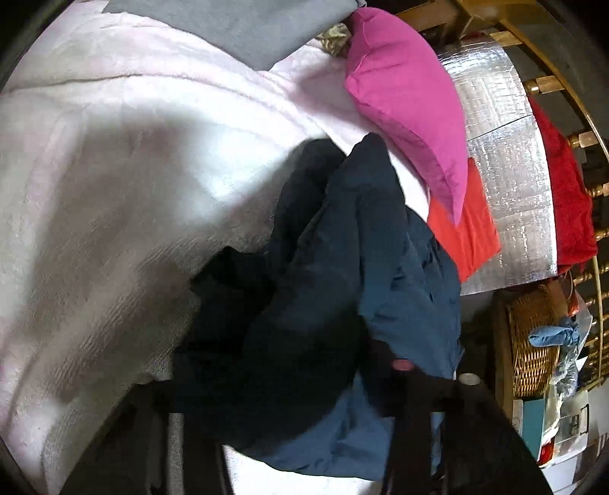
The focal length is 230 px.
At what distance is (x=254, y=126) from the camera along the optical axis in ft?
0.593

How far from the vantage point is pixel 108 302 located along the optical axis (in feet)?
0.256

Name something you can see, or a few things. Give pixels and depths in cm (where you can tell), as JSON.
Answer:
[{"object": "grey garment", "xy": [243, 26]}, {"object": "pink pillow", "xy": [403, 95], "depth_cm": 21.5}, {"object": "red cloth", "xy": [468, 229], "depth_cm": 67.4}, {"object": "crumpled navy garment", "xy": [343, 267], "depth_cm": 11.0}, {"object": "wicker basket", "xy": [531, 368]}, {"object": "pale pink blanket", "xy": [114, 190], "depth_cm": 9.1}]

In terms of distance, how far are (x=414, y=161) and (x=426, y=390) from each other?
1.279 ft

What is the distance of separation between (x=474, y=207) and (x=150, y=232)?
0.913 metres

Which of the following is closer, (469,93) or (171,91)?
(171,91)

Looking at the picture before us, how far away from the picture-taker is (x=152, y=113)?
0.365 feet

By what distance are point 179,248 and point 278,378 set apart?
0.278 feet

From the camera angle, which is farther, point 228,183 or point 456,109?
point 456,109

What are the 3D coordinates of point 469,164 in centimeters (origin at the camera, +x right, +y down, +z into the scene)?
(59.2, -34.5, 62.7)

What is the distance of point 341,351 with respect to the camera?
0.091m

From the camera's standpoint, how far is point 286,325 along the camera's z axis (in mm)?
88

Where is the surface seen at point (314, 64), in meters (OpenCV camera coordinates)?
(0.018, -0.332, 0.290)

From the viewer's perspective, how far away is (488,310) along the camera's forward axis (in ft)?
2.894

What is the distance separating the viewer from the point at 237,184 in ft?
0.511

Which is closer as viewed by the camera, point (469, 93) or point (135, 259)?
point (135, 259)

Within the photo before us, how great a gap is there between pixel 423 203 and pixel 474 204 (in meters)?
0.436

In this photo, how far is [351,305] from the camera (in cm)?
10.4
